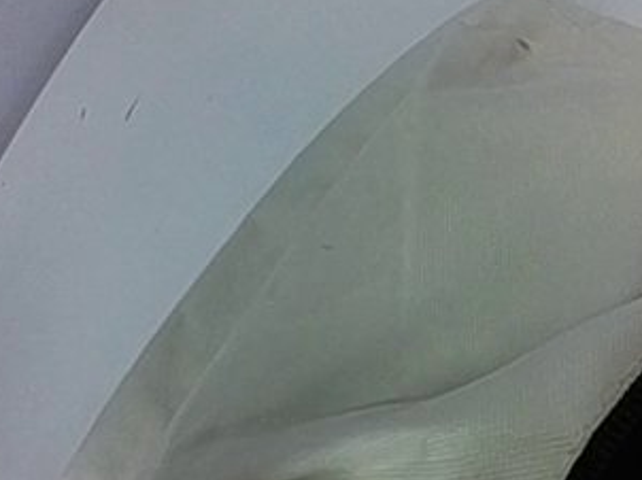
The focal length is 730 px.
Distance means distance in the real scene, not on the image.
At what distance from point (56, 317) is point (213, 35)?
25.0 centimetres

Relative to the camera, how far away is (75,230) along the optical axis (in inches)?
20.85

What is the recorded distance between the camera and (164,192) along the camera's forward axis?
0.499 metres

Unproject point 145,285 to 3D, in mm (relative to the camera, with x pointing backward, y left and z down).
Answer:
(-464, 113, 28)

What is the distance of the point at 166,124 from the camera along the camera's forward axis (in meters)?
0.540

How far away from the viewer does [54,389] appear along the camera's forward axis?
1.509 feet

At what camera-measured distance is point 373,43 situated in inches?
18.88

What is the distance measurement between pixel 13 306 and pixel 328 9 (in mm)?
320

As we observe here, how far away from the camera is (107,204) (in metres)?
0.526

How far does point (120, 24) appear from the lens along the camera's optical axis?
2.154 ft

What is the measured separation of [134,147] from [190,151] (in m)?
0.060

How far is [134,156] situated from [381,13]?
208mm

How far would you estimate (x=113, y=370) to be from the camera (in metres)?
0.442

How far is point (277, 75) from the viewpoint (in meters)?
0.506

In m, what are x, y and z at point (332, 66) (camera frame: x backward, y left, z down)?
(-0.485, -0.007, -0.116)

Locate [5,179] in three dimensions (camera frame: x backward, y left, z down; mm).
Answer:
(-618, 284, -56)
